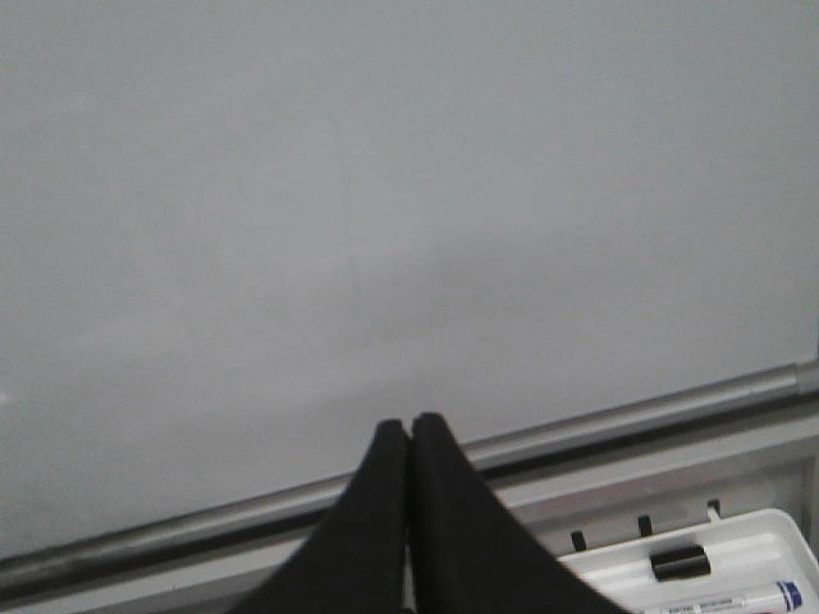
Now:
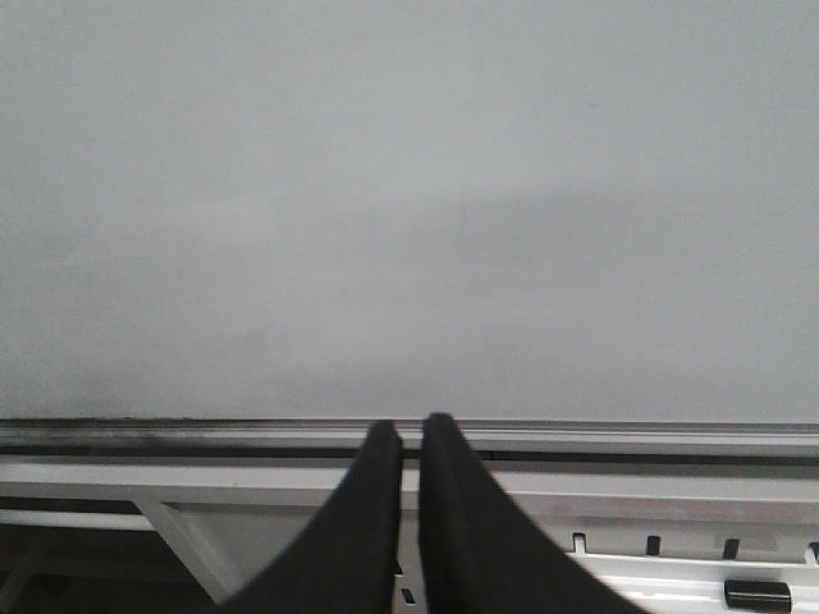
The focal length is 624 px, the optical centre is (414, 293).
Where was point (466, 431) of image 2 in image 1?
hidden
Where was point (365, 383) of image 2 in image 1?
[273, 453]
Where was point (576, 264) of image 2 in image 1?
[427, 301]
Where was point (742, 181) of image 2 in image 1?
[535, 205]
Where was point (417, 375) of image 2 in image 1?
[320, 434]
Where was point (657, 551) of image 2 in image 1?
[584, 546]
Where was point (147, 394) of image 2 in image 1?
[64, 518]
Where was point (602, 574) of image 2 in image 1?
hidden
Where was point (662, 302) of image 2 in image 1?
[508, 318]
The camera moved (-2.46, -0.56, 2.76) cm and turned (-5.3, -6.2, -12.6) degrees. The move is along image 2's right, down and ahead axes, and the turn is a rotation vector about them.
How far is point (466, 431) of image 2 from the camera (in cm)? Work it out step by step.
Same point in image 1: hidden, so can't triangulate
Depth by eye ≈ 30.0 cm
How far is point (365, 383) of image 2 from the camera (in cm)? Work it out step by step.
Same point in image 1: (273, 453)
Lens distortion: small
Corrected for the turn = (273, 453) rotated by (5.3, 6.2, 12.6) degrees = (320, 365)
Shift in x = 320 - 365 = -45 px
Pixels from centre = 320 - 414 = -94 px
Depth = (focal length * move right - pixels from centre * move ahead) / shift = (624 * (-2.46) - (-94) * 2.76) / (-45) = (-1535.04 - (-259.44)) / (-45) = -1275.6 / (-45) = 28.3 cm
